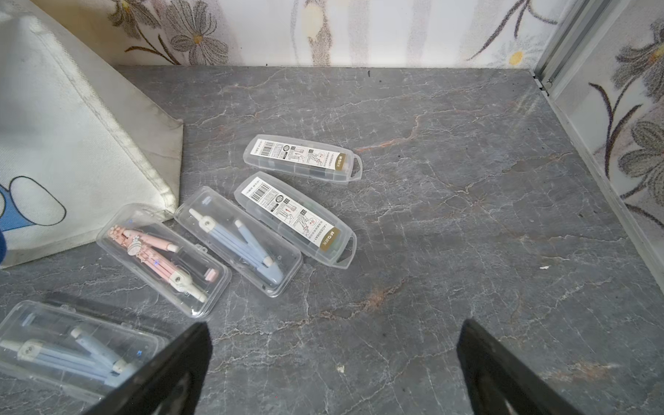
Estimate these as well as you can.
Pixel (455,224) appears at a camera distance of 261 mm.
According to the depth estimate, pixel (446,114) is 345 mm from the camera.
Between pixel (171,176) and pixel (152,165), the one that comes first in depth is pixel (152,165).
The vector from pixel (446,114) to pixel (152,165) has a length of 363 mm.
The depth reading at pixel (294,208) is 255 mm.
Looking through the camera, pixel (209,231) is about 256 mm away.
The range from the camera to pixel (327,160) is 284 mm.
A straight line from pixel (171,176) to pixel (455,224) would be 317 mm long.
